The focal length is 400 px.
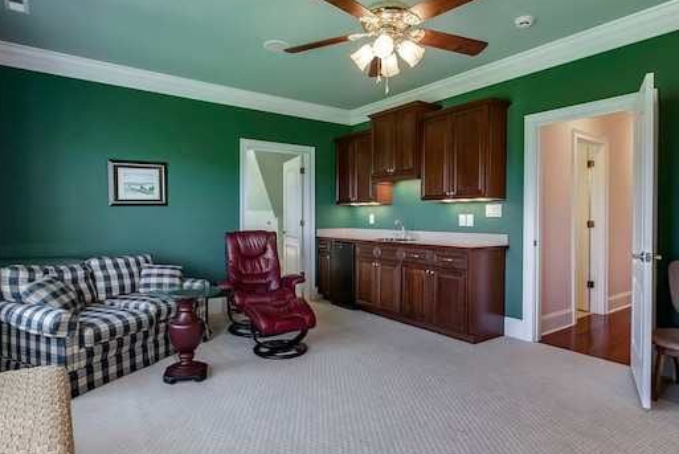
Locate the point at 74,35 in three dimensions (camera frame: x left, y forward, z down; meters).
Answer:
(2.25, 3.24, -1.63)

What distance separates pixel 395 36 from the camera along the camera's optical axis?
2318 millimetres

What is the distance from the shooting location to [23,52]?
11.4ft

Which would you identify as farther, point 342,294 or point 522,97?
point 342,294

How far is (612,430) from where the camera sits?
7.80 ft

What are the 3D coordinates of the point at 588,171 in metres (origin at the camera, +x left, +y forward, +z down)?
(-2.98, 4.97, -0.68)

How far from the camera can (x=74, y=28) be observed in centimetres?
312

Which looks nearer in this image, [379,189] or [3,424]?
[3,424]

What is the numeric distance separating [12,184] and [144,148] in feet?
4.02

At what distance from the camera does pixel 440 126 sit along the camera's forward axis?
4380 mm

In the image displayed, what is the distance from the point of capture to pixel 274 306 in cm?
358

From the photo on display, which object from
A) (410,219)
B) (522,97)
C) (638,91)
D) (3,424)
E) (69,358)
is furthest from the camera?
(410,219)

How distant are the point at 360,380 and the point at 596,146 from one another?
4.05 metres

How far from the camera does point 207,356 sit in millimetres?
3410

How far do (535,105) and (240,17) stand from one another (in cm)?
279

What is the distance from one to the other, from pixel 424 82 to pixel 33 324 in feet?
14.1

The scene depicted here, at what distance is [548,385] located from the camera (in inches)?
117

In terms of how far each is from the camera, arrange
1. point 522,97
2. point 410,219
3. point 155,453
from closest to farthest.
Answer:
point 155,453 → point 522,97 → point 410,219

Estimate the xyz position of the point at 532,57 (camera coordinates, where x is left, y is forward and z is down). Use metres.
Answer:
(-1.79, 3.79, -1.58)

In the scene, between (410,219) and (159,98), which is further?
(410,219)

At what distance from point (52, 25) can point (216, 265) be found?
2823 millimetres

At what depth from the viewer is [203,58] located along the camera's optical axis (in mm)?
3792

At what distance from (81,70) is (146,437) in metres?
3.49
